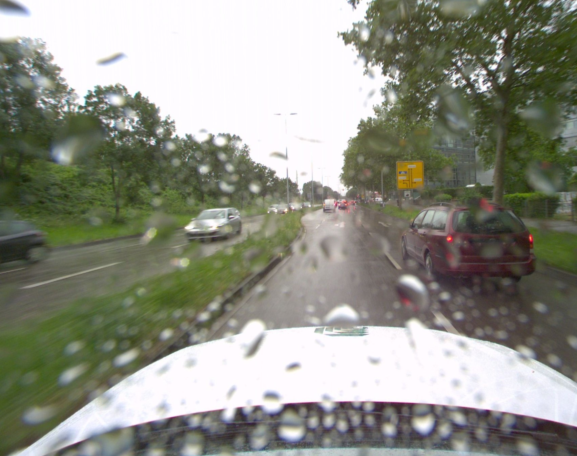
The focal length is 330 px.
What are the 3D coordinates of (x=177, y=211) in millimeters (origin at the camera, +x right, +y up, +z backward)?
(-12726, 2056, -41086)

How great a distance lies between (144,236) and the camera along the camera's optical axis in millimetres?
22426

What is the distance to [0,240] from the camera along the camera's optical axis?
36.7 feet

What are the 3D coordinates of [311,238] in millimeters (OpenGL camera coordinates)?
(1090, -432, -14053)

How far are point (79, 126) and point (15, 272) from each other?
54.5 ft

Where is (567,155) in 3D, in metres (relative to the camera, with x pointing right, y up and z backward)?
(29.85, 7.52, -30.62)

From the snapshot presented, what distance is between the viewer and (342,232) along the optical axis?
16424mm

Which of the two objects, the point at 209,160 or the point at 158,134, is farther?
the point at 209,160

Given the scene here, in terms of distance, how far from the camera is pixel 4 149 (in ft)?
83.5

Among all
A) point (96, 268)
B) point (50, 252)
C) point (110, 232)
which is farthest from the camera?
point (110, 232)

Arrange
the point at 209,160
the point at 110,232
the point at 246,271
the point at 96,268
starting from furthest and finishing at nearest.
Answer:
1. the point at 209,160
2. the point at 110,232
3. the point at 96,268
4. the point at 246,271

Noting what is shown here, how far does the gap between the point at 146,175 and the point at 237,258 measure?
1947 cm

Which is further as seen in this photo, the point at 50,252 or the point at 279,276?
the point at 50,252

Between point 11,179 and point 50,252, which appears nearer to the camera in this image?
point 50,252

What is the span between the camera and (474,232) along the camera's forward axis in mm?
4712

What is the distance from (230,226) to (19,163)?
2297cm

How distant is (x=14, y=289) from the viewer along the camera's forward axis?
778 cm

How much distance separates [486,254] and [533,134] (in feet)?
48.2

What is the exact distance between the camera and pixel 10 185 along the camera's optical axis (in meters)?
28.1

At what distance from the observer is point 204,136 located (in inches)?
1609

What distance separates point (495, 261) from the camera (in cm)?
460

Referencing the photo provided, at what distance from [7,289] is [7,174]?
86.4ft

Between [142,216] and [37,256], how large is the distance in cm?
2233
